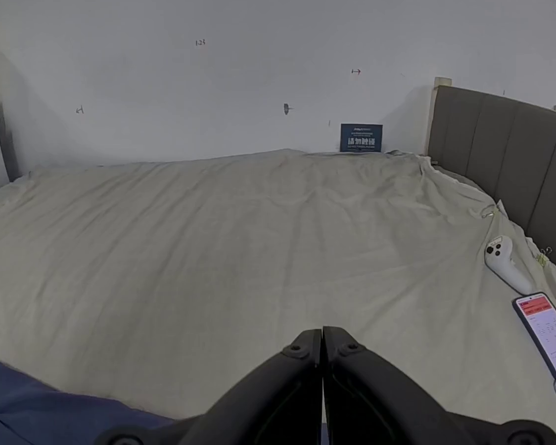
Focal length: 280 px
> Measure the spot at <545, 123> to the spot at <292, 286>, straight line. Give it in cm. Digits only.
61.5
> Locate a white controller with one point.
<504, 264>
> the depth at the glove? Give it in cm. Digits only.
glove not visible
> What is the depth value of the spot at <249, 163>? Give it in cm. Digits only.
99.9
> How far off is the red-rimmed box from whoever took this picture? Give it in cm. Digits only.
not visible
